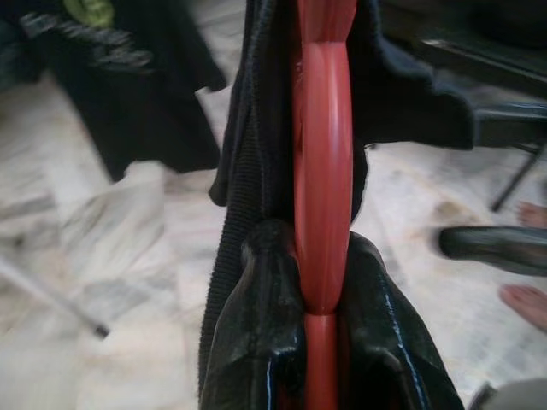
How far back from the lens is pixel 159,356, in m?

Roughly 0.875 metres.

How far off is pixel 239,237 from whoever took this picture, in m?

0.101 metres or so.

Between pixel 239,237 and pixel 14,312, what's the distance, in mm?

I get 1178 millimetres.

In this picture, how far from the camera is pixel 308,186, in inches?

That's 2.6 inches.

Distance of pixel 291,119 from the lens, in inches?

Looks like 3.5 inches.

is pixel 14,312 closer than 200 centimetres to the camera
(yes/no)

yes

